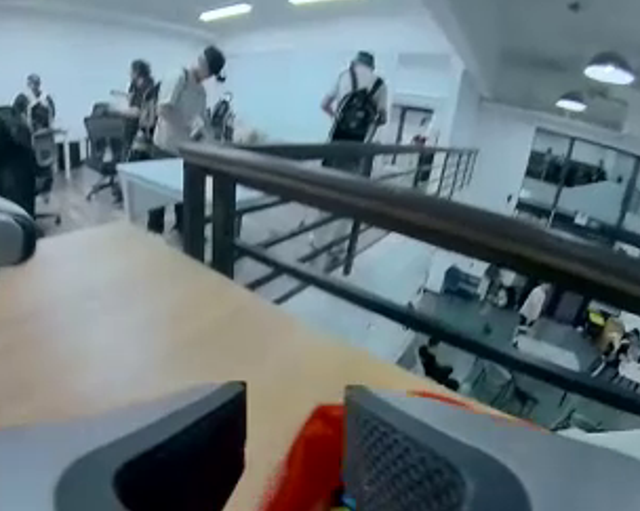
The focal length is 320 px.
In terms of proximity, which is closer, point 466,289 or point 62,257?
point 62,257

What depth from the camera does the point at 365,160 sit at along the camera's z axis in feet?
6.325

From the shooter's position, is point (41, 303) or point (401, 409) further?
point (41, 303)

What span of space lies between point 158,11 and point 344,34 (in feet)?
11.346

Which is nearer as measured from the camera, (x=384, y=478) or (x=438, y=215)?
(x=384, y=478)

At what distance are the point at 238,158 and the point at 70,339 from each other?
1.726ft

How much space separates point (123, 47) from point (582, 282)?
657.0 centimetres

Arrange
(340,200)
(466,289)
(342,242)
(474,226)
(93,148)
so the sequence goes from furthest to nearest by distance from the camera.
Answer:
(466,289)
(93,148)
(342,242)
(340,200)
(474,226)

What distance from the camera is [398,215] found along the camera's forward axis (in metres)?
0.554

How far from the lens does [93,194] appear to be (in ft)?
11.478

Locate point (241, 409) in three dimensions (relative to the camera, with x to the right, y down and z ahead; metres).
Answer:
(-0.025, 0.050, 0.096)

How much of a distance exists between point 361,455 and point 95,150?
4.197 m

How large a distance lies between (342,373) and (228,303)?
0.270 m

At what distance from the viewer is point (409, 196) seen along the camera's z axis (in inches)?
21.53

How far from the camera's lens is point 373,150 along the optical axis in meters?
1.840

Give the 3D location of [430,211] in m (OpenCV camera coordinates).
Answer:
(0.189, -0.074, 0.527)

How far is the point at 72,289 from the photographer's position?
567mm

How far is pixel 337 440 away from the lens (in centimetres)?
18.8

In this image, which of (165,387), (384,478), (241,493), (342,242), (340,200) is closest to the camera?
(384,478)

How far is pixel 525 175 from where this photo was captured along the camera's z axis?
599.6cm

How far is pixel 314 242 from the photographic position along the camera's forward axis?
179.8 cm

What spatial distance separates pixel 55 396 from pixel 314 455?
0.414 meters

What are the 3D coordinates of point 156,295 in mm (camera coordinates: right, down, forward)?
(-336, 86, 610)
